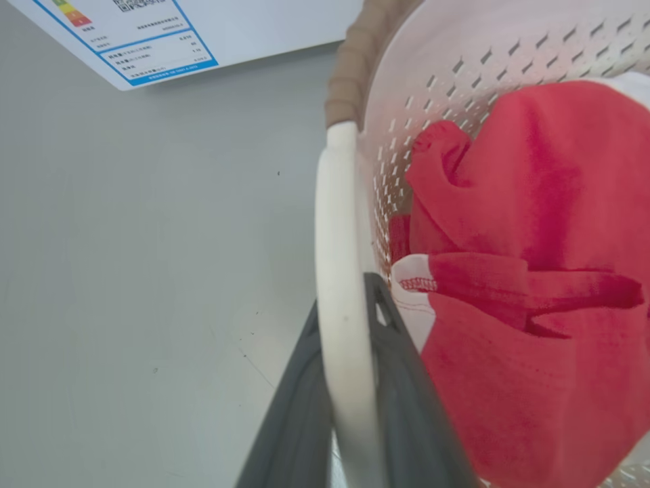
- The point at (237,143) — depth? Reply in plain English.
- 25.3cm, roughly.
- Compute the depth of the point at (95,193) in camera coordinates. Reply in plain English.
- Roughly 27.2cm.
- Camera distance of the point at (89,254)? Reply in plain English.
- I'd say 26.8cm.
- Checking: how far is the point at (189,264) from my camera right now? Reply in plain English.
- About 25.2cm from the camera.
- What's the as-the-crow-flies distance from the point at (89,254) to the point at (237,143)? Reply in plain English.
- I'd say 14.4cm.
